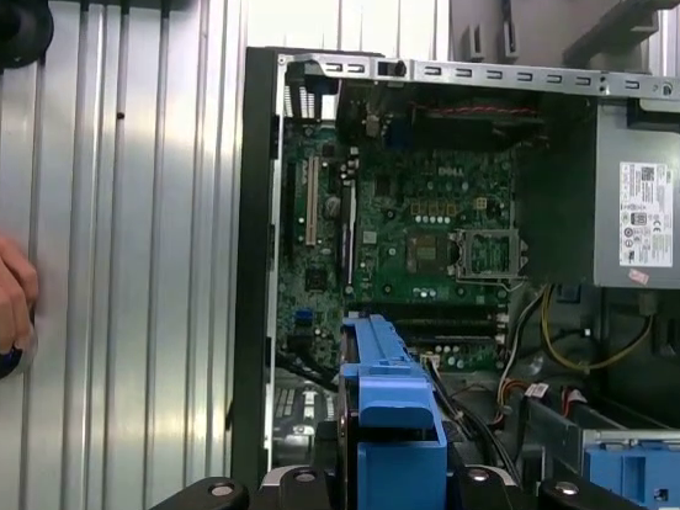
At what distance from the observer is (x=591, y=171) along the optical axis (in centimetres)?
36.3

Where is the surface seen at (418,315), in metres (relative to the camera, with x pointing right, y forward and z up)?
(0.078, 0.486, -0.061)

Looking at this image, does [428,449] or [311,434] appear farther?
[311,434]

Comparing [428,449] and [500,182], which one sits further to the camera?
[500,182]

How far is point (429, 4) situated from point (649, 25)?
0.225 m

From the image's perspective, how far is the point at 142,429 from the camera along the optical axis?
1.611ft

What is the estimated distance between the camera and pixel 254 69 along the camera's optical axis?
0.330 m

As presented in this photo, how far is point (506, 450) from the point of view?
0.446 m

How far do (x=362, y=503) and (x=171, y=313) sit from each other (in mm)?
418

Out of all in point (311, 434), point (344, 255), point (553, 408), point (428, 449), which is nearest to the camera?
point (428, 449)

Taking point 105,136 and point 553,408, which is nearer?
point 553,408

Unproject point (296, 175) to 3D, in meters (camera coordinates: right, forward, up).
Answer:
(-0.043, 0.487, 0.079)

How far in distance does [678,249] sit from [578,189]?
0.085 m

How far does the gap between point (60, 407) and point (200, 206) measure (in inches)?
9.56

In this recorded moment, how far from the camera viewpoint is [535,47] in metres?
0.512

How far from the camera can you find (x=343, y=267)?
1.369 ft

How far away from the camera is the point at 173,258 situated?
49.9 cm

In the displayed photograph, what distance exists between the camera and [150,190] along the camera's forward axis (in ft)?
1.640

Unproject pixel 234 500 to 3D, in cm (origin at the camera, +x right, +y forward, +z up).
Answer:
(-2.3, 10.4, -5.3)

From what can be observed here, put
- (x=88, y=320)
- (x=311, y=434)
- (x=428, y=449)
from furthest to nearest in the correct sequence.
1. (x=88, y=320)
2. (x=311, y=434)
3. (x=428, y=449)

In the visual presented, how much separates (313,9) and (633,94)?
32.5 centimetres

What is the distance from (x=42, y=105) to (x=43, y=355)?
0.832ft

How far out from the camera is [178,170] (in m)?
0.502
